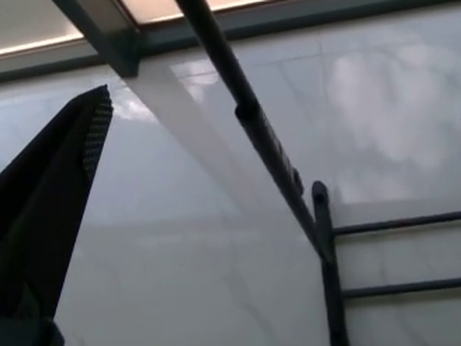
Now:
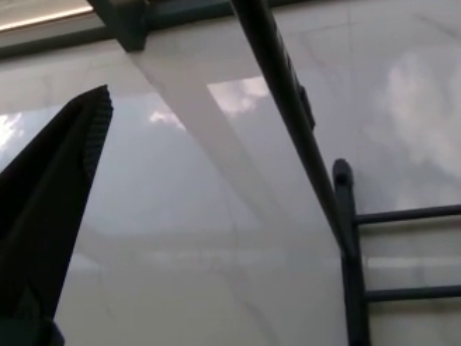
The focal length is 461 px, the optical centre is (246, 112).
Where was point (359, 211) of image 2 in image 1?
[335, 225]
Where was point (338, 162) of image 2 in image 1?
[315, 184]
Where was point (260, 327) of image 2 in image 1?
[269, 321]
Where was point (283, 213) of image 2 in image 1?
[278, 229]
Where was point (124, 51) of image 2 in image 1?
[118, 77]
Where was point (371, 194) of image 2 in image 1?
[344, 209]
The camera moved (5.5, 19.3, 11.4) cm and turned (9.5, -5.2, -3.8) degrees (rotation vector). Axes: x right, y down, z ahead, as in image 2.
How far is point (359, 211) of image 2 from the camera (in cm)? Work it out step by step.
Same point in image 1: (335, 225)
Lens distortion: small
Without the rotation = (335, 225) rotated by (-9.5, 5.2, 3.8) degrees = (375, 322)
Shift in y = 322 - 211 = 111 px
Pixels from centre = 322 - 112 = 210 px
Depth = (focal length · move down - pixels from centre · move ahead) / shift = (461 · 19.3 - 210 · 11.4) / 111 = (8897.3 - 2394) / 111 = 6503.3 / 111 = 58.6 cm
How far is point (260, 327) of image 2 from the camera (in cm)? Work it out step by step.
Same point in image 1: (269, 321)
Lens distortion: small
Without the rotation = (269, 321) rotated by (-9.5, 5.2, 3.8) degrees = (297, 426)
Shift in y = 426 - 327 = 99 px
Pixels from centre = 426 - 112 = 314 px
Depth = (focal length · move down - pixels from centre · move ahead) / shift = (461 · 19.3 - 314 · 11.4) / 99 = (8897.3 - 3579.6) / 99 = 5317.7 / 99 = 53.7 cm
